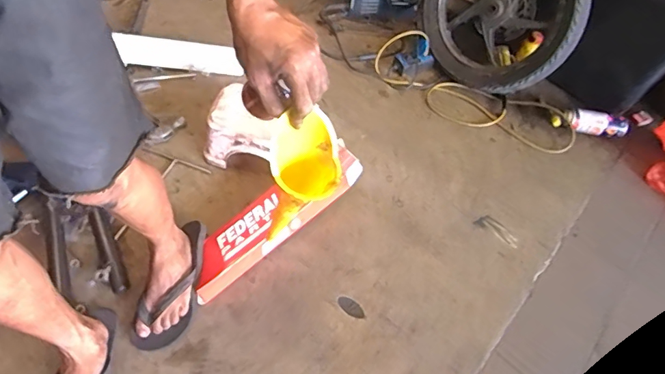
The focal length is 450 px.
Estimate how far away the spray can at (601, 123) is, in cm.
134.1
